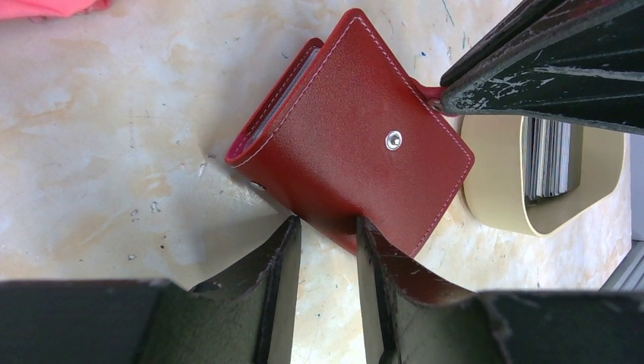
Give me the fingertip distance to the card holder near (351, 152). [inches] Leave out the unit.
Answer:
1.4
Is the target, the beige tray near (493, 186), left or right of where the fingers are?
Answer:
right
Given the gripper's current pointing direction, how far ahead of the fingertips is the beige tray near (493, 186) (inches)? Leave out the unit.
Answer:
1.8
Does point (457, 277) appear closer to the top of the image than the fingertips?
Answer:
no
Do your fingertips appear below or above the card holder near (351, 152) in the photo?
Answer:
below
